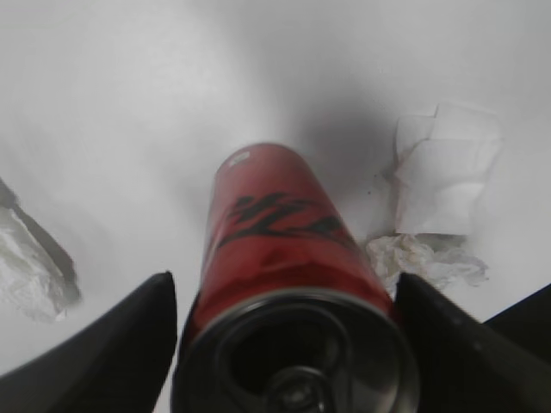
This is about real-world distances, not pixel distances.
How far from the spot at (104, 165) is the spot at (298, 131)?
10.1 centimetres.
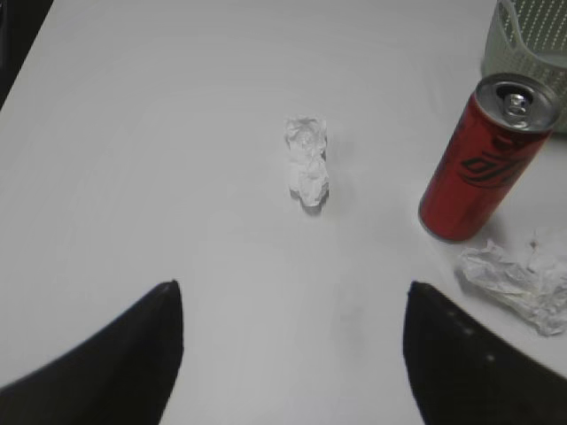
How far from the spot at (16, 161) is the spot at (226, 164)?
20.7 centimetres.
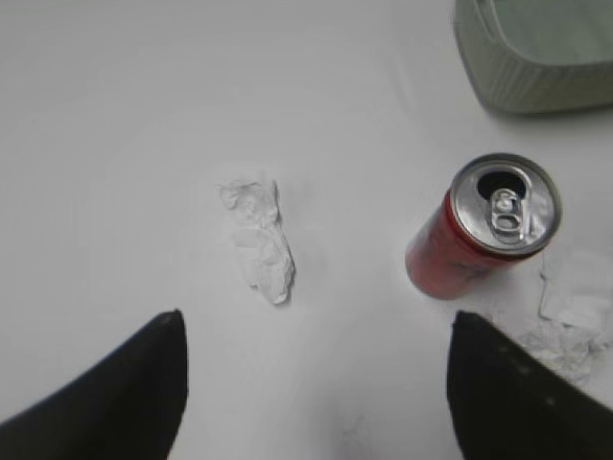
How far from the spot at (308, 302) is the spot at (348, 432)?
9.1 centimetres.
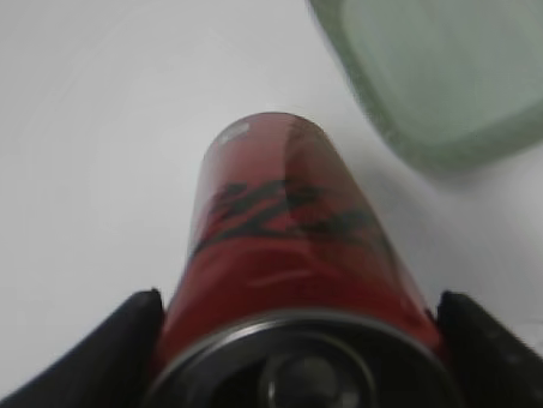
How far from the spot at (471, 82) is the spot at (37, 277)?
29.9 centimetres.
